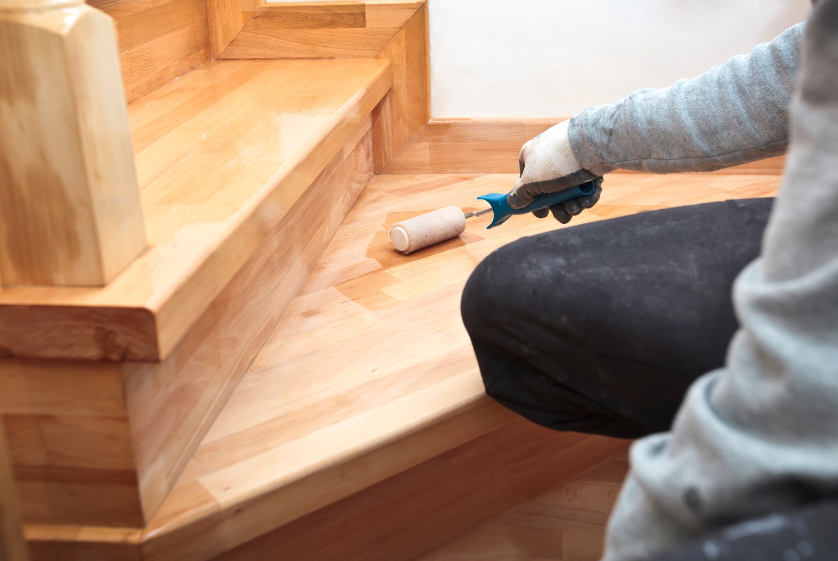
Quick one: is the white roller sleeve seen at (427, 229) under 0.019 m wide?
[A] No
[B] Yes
A
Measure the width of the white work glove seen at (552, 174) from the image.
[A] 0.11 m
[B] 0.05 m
A
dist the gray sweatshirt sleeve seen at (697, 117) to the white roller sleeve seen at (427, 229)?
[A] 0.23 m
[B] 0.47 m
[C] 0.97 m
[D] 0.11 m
B
